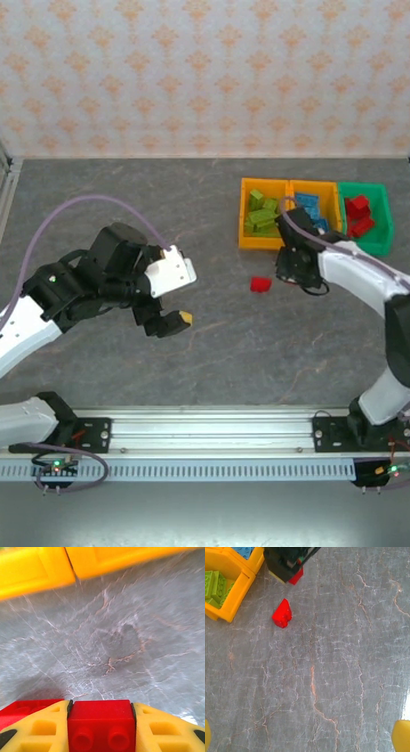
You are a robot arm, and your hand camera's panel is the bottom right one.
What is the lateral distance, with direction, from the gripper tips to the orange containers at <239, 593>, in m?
From here, 0.126 meters left.
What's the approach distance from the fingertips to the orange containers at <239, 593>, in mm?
Close to 327 millimeters.
